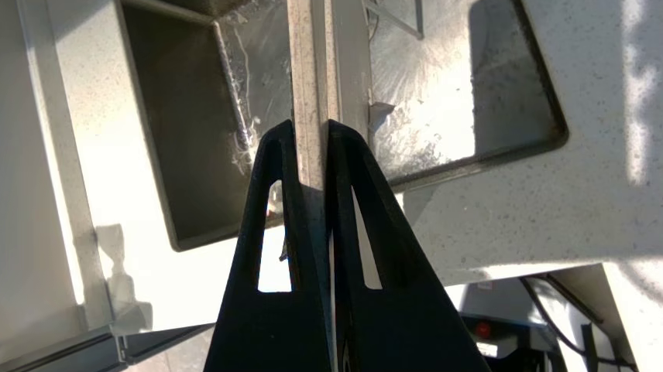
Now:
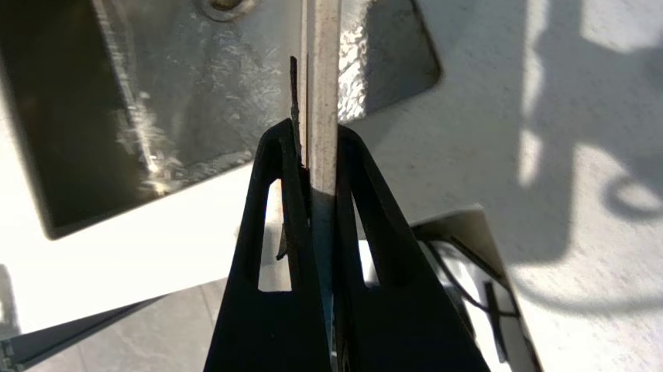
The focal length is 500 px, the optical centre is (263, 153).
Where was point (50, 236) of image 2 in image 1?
[175, 247]
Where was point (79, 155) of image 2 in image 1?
[200, 174]
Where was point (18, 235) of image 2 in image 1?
[146, 243]
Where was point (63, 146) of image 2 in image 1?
[187, 165]
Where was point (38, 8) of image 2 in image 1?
[171, 40]
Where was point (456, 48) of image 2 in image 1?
[585, 112]
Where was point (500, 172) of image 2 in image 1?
[624, 233]
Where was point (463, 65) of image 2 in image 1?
[591, 129]
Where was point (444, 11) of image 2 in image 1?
[574, 76]
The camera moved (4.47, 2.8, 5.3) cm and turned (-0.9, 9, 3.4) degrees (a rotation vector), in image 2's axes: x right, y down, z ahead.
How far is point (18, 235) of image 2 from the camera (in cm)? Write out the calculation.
In image 1: (146, 243)
Lens distortion: small
Without the rotation = (146, 243) rotated by (0.9, -9, -3.4) degrees = (66, 249)
Shift in x = 66 - 18 = 48 px
Pixels from centre = 66 - 263 = -197 px
Depth = (focal length × move right - pixels from centre × move ahead) / shift = (500 × 4.47 - (-197) × 5.3) / 48 = (2235 - (-1044.1)) / 48 = 3279.1 / 48 = 68.3 cm
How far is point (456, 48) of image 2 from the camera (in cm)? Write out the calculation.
In image 1: (585, 112)
Lens distortion: small
Without the rotation = (585, 112) rotated by (0.9, -9, -3.4) degrees = (481, 92)
Shift in y = 92 - 48 = 44 px
Pixels from centre = 92 - 153 = -61 px
Depth = (focal length × move down - pixels from centre × move ahead) / shift = (500 × 2.8 - (-61) × 5.3) / 44 = (1400 - (-323.3)) / 44 = 1723.3 / 44 = 39.2 cm
